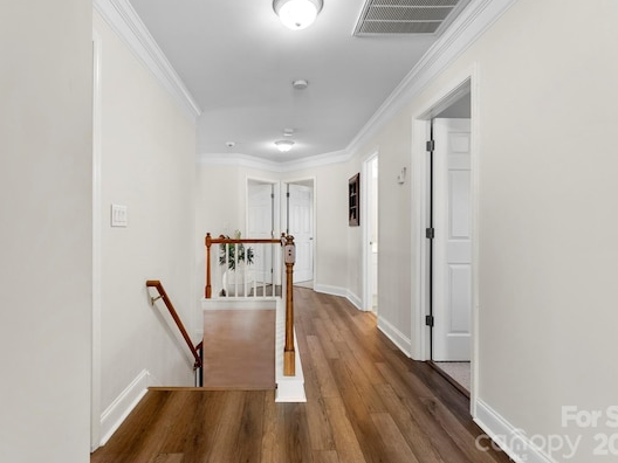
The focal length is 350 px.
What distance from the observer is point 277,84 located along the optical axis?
3164mm

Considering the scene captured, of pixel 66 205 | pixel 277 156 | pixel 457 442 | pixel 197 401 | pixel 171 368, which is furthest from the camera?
pixel 277 156

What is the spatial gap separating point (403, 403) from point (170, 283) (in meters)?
2.04

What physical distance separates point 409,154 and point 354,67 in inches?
36.3

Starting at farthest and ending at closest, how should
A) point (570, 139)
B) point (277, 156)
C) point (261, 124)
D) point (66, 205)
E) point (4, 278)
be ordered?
point (277, 156), point (261, 124), point (570, 139), point (66, 205), point (4, 278)

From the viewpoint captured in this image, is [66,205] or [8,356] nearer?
[8,356]

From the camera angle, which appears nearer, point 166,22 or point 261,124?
point 166,22

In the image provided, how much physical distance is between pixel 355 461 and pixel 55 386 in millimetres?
1572

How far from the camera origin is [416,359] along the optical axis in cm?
305

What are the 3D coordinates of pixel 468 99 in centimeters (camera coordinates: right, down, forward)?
(137, -113, 299)

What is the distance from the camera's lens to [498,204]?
193cm

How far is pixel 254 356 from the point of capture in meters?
4.41

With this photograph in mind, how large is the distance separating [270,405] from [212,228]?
4.12 metres

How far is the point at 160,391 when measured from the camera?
2.43 m

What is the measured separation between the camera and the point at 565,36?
1464 millimetres

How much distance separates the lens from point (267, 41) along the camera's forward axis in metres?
2.42

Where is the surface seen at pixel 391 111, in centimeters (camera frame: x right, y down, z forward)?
(86, -125, 363)

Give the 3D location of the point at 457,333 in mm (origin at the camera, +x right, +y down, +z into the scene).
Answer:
(1286, 888, 3063)

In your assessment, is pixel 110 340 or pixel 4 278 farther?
pixel 110 340

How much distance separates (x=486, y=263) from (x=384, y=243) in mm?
1977

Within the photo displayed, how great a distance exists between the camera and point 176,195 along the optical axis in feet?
10.4

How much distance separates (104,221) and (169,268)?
1.13 m

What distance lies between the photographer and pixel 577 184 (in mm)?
1418
